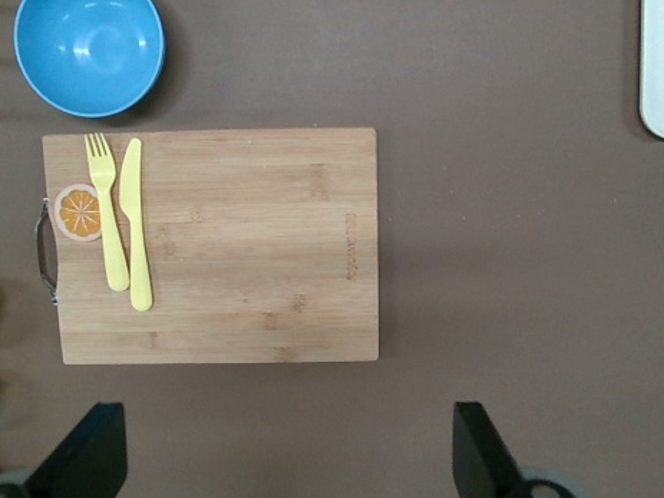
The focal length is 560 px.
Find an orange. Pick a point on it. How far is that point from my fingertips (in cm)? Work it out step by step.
Where the fingertips would meet: at (290, 414), depth ≈ 16.4 cm
Orange: at (78, 218), depth ≈ 55.6 cm
Forward = object depth - fingertip depth = 55.6 - 16.4 = 39.2 cm
Right of the fingertips ≈ -23.8 cm
Down from the fingertips ≈ -4.8 cm
Total distance = sqrt(forward^2 + right^2 + down^2) = sqrt(39.2^2 + (-23.8)^2 + (-4.8)^2) = 46.1 cm
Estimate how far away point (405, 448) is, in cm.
59.9
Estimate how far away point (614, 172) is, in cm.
55.8
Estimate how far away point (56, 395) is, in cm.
59.8
